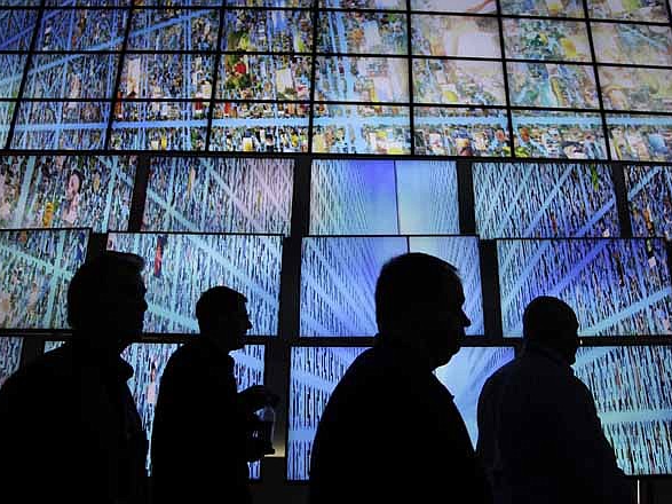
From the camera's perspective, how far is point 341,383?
1325 millimetres

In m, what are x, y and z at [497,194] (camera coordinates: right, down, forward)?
(1.25, -0.45, 4.35)

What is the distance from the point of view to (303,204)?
4.33 m

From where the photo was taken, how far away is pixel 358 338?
3827 millimetres

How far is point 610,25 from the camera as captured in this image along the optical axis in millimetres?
5075

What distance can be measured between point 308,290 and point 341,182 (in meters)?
0.93

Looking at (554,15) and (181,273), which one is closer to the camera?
(181,273)

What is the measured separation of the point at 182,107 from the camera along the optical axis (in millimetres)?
4540

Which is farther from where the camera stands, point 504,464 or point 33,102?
point 33,102

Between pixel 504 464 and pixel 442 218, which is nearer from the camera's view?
pixel 504 464

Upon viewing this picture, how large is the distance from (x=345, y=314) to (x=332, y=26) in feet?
8.50

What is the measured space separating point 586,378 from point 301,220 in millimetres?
2295

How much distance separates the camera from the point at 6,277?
3921 mm

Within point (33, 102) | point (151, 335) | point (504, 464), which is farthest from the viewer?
point (33, 102)

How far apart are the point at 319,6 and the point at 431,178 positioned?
6.20 ft

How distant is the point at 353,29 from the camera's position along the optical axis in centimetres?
486

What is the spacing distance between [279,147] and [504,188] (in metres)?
1.80

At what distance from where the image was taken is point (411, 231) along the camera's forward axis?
13.9ft

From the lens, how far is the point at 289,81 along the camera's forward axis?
15.3ft

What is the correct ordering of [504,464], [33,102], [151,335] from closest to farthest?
[504,464] < [151,335] < [33,102]

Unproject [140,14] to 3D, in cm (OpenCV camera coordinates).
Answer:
(-174, -211, 486)

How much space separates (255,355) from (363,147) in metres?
1.85

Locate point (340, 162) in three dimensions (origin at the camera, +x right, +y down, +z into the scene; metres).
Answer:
(0.04, -0.72, 4.41)
